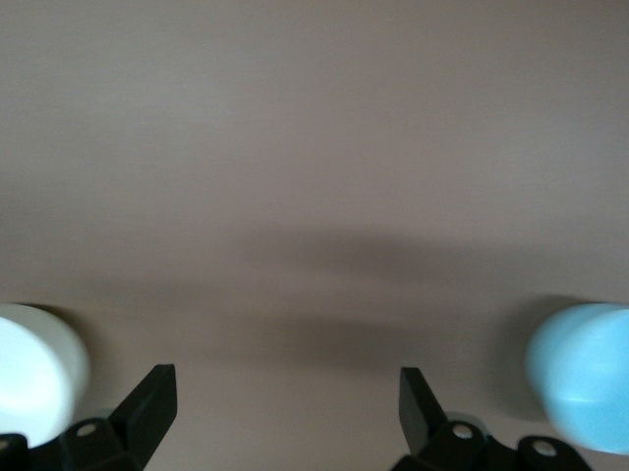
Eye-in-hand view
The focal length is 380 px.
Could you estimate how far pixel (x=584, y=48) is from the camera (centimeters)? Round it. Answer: 29 cm
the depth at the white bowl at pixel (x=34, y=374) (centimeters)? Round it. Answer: 27 cm
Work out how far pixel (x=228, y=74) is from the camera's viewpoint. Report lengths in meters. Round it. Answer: 0.28 m
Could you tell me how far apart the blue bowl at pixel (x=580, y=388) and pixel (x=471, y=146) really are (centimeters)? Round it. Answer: 20 cm
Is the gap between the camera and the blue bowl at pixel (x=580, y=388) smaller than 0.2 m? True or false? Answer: false
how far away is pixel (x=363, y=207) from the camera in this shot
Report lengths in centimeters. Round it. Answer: 30 cm
